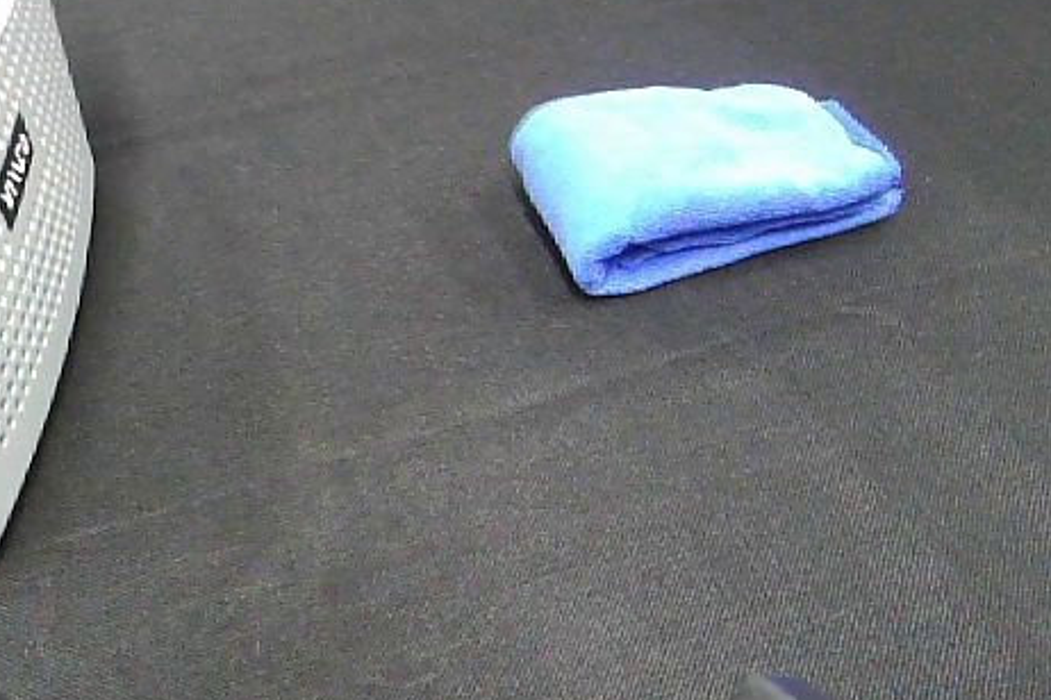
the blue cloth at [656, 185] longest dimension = 6.8 in
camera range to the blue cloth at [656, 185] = 20.0 in
